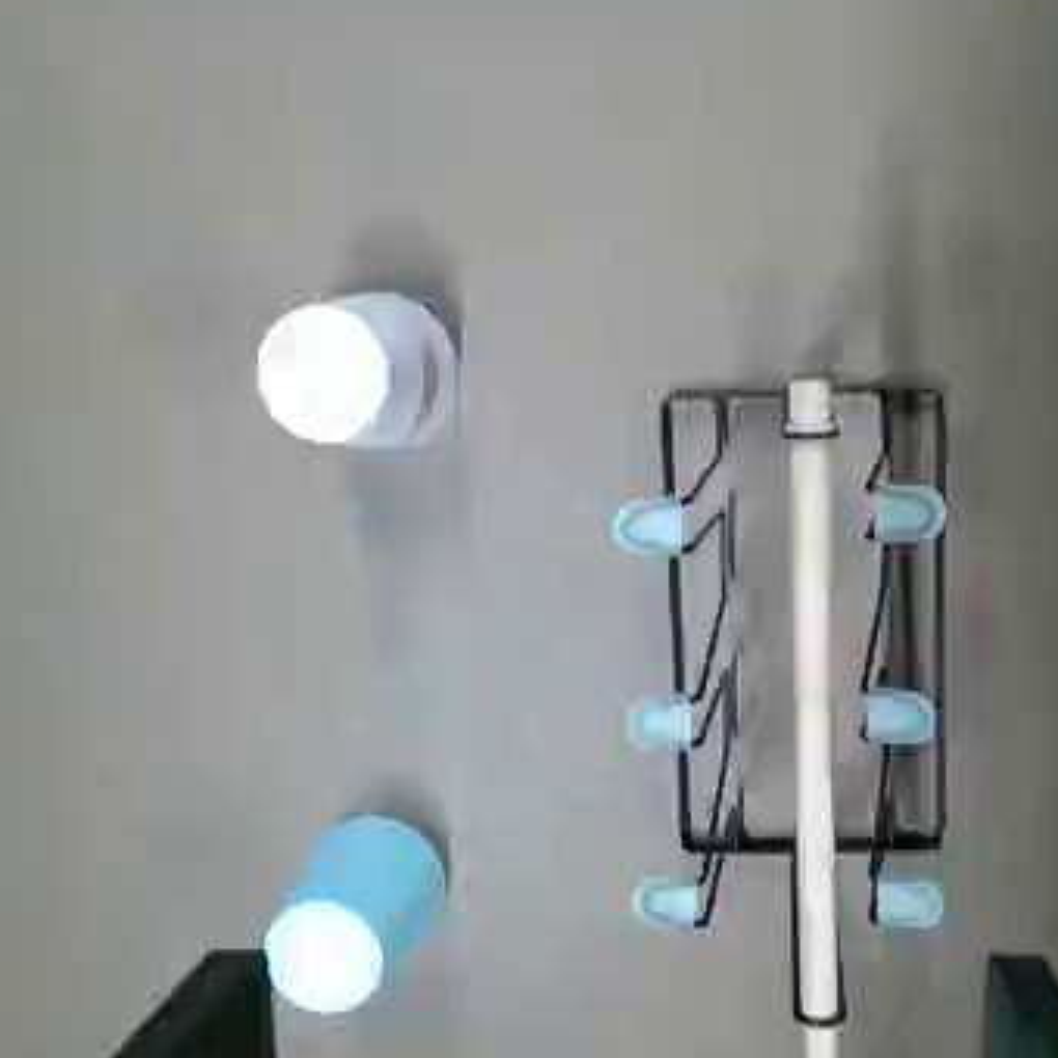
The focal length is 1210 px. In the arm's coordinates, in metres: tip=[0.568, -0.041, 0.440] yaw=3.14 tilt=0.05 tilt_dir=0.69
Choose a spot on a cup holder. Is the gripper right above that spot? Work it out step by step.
Cup holder: at (801, 670)
Where the gripper would land: (728, 544)
Offset right in the picture ≈ 0.030 m
Offset up in the picture ≈ -0.020 m
Picture right, in the arm's axes = (cos(yaw), sin(yaw)) = (cos(3.14), sin(3.14)) = (-1.000, 0.002)
Picture up, in the arm's axes = (-sin(yaw), cos(yaw)) = (-0.002, -1.000)
Move = offset right × picture right + offset up × picture up = 0.030 × (-1.000, 0.002) + (-0.020) × (-0.002, -1.000) = (-0.030, 0.020) m
New position = tip + move = (0.568, -0.041) + (-0.030, 0.020) = (0.538, -0.021) m
Length of the move = √((-0.030)² + 0.020²) = 0.036 m
Lined up (within 0.02 m)? 0.036 ≥ 0.02, so no
